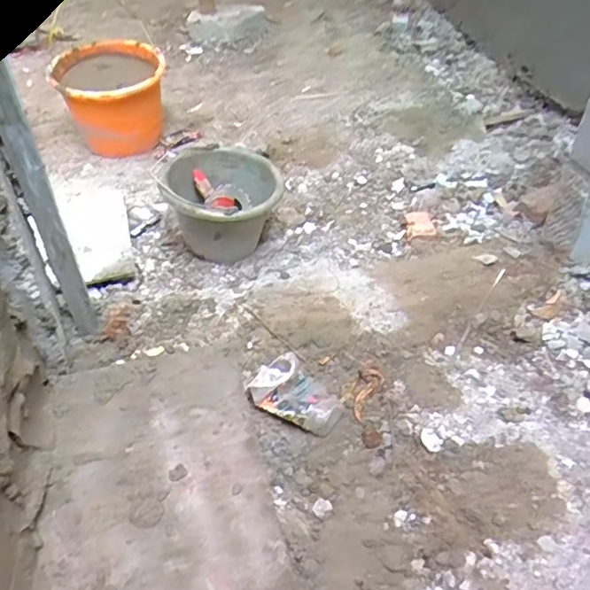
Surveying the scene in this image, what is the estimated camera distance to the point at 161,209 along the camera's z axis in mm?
1271

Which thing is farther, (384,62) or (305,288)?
(384,62)

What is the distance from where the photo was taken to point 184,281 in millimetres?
1100

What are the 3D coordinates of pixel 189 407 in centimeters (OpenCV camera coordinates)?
(-16.0, 17.0, 84.0)

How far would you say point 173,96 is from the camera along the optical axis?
171.3cm

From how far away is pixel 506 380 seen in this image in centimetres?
94.2

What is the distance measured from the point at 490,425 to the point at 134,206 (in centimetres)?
89.7

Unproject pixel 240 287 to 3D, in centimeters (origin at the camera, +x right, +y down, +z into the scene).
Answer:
(-10.6, -1.5, 108.0)

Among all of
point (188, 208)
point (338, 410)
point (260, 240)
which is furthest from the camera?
point (260, 240)

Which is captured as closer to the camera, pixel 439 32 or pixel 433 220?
pixel 433 220

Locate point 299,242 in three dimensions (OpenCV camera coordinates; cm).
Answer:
(1.0, -11.2, 118.7)

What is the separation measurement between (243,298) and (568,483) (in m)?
0.61

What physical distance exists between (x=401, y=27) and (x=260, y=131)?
3.483ft

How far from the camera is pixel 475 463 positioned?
83.6 centimetres

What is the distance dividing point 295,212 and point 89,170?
57.6 centimetres

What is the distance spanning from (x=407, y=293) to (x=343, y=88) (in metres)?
1.00

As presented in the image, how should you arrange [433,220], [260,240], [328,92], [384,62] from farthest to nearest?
[384,62] → [328,92] → [433,220] → [260,240]

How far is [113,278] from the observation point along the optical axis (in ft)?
3.46

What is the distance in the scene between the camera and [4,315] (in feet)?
2.54

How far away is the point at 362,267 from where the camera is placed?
1.11 m

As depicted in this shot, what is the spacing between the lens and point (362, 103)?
5.634ft

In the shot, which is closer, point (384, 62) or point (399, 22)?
point (384, 62)

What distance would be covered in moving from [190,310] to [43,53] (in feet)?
4.29
